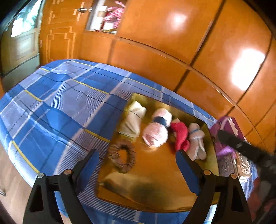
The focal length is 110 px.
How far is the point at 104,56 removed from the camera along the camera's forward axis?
488 millimetres

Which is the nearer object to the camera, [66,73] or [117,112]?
[117,112]

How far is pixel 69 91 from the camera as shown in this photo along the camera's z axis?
286mm

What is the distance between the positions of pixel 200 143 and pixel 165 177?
6.02 inches

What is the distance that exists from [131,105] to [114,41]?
1.291ft

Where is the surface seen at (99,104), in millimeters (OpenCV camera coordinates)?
(-112, -47, 299)

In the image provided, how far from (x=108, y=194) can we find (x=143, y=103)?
261mm

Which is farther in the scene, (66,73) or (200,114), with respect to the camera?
(200,114)

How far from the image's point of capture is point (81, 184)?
63mm

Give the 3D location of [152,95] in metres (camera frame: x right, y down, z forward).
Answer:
(0.063, -0.102, 0.419)

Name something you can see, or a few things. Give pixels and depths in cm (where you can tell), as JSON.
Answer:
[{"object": "red cloth", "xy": [180, 136], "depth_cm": 27.1}, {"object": "white rolled cloth", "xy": [196, 141], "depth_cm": 28.1}, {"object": "gold tray", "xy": [165, 174], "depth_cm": 22.2}, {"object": "blue band", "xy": [160, 121]}, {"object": "brown scrunchie", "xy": [123, 158]}, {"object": "cream folded cloth", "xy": [131, 118], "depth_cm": 24.9}]

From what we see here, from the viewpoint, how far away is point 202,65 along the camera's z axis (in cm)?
38.8

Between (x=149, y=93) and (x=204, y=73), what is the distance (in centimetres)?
31.0

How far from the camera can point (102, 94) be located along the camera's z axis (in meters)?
0.332

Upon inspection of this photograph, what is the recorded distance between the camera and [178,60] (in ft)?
1.364

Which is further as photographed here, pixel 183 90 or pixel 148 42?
pixel 183 90

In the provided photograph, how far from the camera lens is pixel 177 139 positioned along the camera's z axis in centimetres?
26.9

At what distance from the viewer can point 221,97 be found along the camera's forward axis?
452 mm
